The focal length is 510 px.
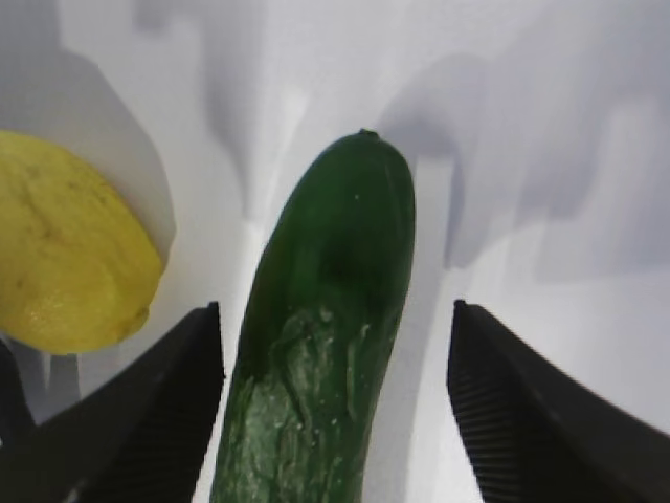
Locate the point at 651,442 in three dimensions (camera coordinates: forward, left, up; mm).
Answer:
(68, -41, -28)

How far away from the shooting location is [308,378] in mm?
131

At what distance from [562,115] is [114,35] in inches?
5.45

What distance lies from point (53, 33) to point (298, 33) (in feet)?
0.277

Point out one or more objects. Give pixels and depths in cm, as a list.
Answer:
- cucumber [319, 347]: 12.9 cm
- lemon [68, 253]: 15.4 cm

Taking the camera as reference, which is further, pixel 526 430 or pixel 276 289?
pixel 276 289

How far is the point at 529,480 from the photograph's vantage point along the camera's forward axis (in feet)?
0.256

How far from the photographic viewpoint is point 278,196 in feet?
0.535

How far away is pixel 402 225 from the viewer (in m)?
0.134

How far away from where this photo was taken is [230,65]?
15.9cm

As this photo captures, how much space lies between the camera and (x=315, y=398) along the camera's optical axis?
5.22 inches

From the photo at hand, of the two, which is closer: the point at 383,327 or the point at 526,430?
the point at 526,430

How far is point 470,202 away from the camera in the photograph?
15.0 centimetres

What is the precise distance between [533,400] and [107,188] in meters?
0.146

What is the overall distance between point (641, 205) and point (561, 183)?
0.021 m

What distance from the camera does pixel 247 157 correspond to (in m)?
0.163

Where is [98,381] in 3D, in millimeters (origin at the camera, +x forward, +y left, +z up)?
(194, 89, -56)

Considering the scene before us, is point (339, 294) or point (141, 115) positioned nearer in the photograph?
point (339, 294)
